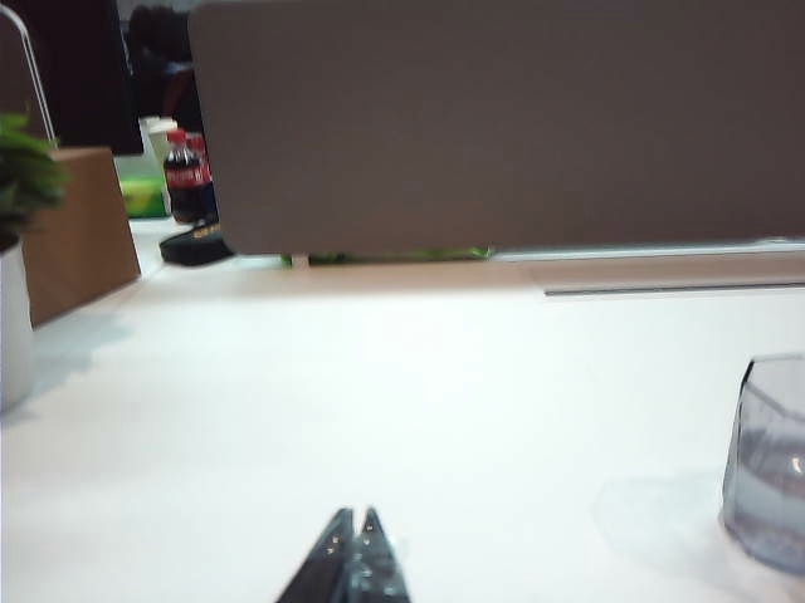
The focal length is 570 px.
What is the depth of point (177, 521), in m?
0.376
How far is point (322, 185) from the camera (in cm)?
79.0
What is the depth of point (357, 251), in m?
0.834
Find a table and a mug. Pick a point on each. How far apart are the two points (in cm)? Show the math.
Table: at (377, 415), depth ≈ 48.2 cm
Mug: at (771, 470), depth ≈ 30.7 cm
Offset in the image plane ≈ 22.2 cm
Depth offset = 48.2 - 30.7 = 17.5 cm
Distance = √(offset in the image plane² + depth offset²) = √(22.2² + 17.5²) = 28.3 cm
